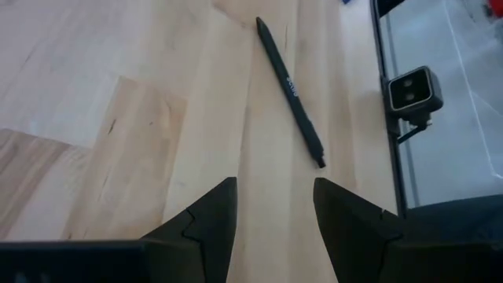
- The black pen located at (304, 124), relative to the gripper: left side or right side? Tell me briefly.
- I'd say right.
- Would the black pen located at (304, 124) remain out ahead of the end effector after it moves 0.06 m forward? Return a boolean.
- True
